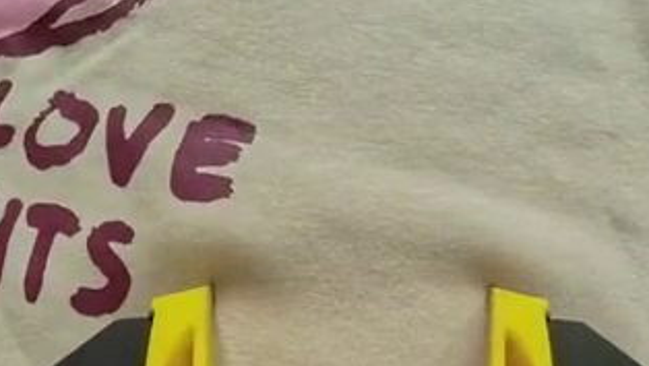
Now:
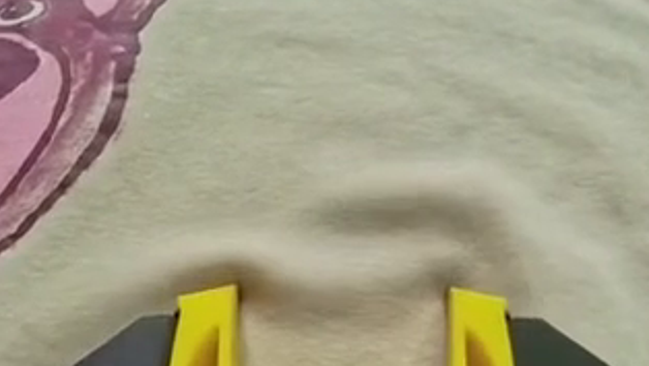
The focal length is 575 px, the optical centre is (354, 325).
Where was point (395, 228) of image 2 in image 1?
out of view
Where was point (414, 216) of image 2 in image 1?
out of view
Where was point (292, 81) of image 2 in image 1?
out of view
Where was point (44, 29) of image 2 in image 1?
out of view
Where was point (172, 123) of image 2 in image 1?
out of view
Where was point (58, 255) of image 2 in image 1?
out of view
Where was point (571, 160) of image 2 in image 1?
out of view
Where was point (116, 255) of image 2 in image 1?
out of view
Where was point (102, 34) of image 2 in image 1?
out of view
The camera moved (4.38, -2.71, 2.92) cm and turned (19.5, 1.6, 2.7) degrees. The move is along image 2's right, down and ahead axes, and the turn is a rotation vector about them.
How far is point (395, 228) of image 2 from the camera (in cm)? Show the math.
Same point in image 1: out of view, so can't triangulate
Estimated depth: about 16.0 cm
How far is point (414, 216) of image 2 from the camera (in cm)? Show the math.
Same point in image 1: out of view, so can't triangulate
Estimated depth: about 16.2 cm
